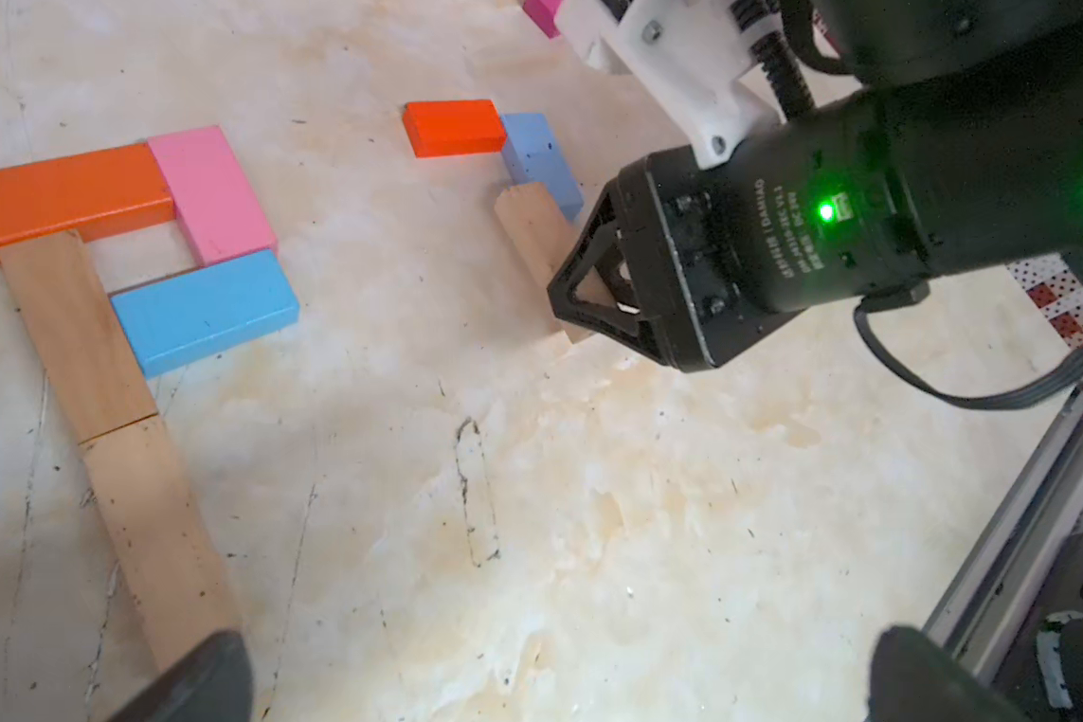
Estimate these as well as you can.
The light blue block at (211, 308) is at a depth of 0.242 m.
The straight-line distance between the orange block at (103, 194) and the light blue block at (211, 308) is 0.059 m.
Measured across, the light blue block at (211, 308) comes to 0.031 m.
